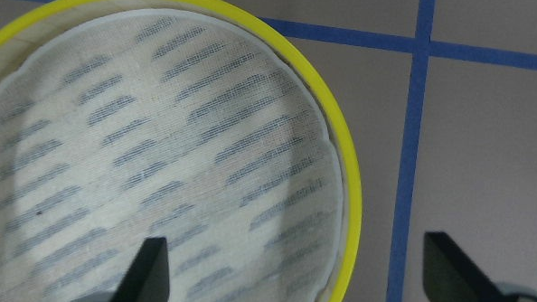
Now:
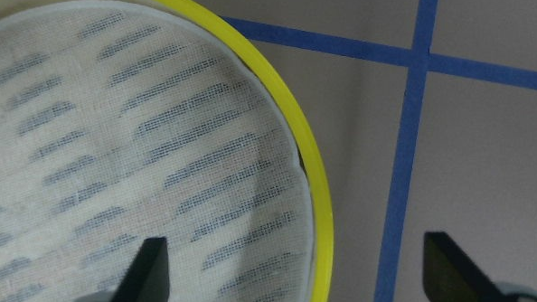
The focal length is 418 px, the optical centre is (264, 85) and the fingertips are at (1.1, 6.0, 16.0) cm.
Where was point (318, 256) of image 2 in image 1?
[352, 209]
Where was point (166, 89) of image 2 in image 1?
[213, 81]
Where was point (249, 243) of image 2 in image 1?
[288, 206]
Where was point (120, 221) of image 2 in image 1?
[180, 193]
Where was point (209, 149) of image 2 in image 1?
[251, 130]
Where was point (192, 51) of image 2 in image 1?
[232, 48]
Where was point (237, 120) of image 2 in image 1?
[273, 104]
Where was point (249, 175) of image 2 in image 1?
[285, 150]
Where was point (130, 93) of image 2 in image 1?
[182, 86]
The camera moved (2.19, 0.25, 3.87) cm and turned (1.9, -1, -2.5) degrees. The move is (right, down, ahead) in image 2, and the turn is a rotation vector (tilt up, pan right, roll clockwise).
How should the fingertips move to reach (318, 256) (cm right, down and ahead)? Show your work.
Match in image 1: (352, 209)
Lens distortion: small
Without the rotation = (352, 209) rotated by (-1.9, 1, 2.5) degrees = (355, 229)
Parallax in x = 355 − 318 = 37 px
Pixels from centre = 355 − 264 = 91 px
Depth = (focal length × move right − pixels from centre × move ahead) ÷ parallax = (418 × 2.19 − 91 × 3.87) ÷ 37 = (915.42 − 352.17) ÷ 37 = 563.25 ÷ 37 = 15.2 cm
Right of the camera = (x − centre x) × depth ÷ focal length = (318 − 264) × 15.2 ÷ 418 = 2.0 cm
Down from the camera = (y − centre y) × depth ÷ focal length = (256 − 85) × 15.2 ÷ 418 = 6.2 cm
Offset = (right, down, depth) − fingertips = (2.0, 6.2, 15.2) − (1.1, 6.0, 16.0) = (0.9, 0.2, -0.8) cm
Would closing now pinch that exact spot? yes
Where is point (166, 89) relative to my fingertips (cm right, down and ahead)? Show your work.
Match in image 1: (213, 81)
Lens distortion: small
Without the rotation = (213, 81) rotated by (-1.9, 1, 2.5) degrees = (220, 93)
Parallax in x = 220 − 166 = 54 px
Pixels from centre = 220 − 264 = -44 px
Depth = (focal length × move right − pixels from centre × move ahead) ÷ parallax = (418 × 2.19 − (-44) × 3.87) ÷ 54 = (915.42 − (-170.28)) ÷ 54 = 1085.7 ÷ 54 = 20.1 cm
Right of the camera = (x − centre x) × depth ÷ focal length = (166 − 264) × 20.1 ÷ 418 = -4.7 cm
Down from the camera = (y − centre y) × depth ÷ focal length = (89 − 85) × 20.1 ÷ 418 = 0.2 cm
Offset = (right, down, depth) − fingertips = (-4.7, 0.2, 20.1) − (1.1, 6.0, 16.0) = (-5.8, -5.8, 4.1) cm
Would closing now pinch that exact spot? no
